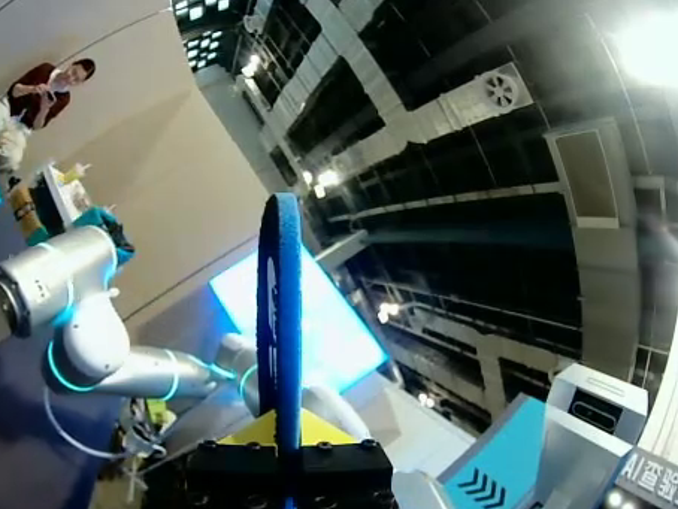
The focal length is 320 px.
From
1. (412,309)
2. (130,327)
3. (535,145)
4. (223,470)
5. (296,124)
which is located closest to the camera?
(223,470)

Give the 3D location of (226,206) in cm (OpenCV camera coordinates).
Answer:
(-81.8, -36.6, 221.2)

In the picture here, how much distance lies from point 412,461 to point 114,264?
9.738ft

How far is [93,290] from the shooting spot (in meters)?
0.32

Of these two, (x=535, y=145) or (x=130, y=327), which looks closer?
(x=130, y=327)

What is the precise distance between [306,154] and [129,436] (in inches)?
266.12

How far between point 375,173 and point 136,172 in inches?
193.92

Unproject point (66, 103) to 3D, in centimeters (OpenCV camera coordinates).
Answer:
(-186.4, -118.3, 143.7)

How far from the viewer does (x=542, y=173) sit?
3.71 metres

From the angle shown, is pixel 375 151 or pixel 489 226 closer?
pixel 489 226

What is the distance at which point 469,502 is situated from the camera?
1326 millimetres

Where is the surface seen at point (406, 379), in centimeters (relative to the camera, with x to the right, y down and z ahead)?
(193.1, 334.4, 801.3)

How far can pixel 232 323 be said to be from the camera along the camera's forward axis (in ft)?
6.25

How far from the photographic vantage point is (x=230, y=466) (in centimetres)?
6.6

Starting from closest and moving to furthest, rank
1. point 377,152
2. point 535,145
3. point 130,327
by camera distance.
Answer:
point 130,327 → point 535,145 → point 377,152

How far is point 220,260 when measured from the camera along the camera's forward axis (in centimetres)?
214.8

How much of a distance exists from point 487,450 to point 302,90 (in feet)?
20.84

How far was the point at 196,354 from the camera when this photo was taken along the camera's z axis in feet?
6.26

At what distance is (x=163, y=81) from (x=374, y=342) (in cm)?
252.6

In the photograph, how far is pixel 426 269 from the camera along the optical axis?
6.58 metres

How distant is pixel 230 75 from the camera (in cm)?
677.3

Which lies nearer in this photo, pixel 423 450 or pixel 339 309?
pixel 339 309

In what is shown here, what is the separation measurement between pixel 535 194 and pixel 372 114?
2965 mm
